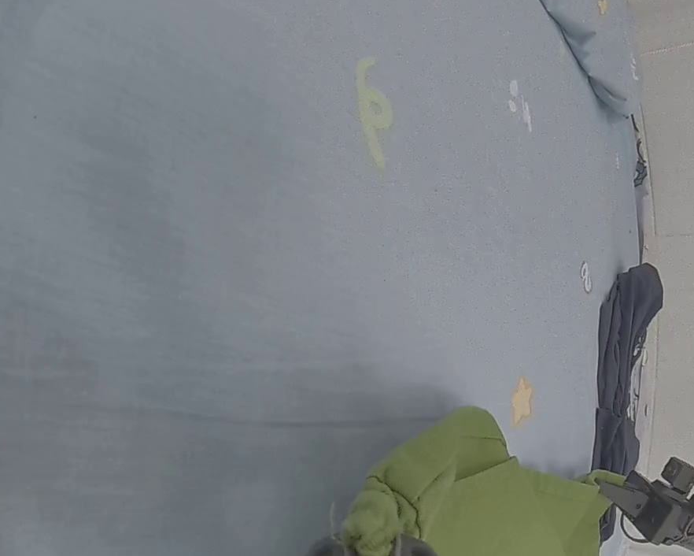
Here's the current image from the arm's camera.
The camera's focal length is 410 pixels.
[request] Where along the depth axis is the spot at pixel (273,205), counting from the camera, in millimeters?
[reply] Roughly 139 millimeters
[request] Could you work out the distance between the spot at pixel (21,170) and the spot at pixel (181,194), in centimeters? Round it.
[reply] Roughly 4 centimeters
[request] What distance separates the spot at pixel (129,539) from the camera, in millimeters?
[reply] Roughly 92 millimeters
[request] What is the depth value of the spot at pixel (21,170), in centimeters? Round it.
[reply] Roughly 8 centimeters
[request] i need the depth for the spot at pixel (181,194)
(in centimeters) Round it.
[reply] Roughly 12 centimeters
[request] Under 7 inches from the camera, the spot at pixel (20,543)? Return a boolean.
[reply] True
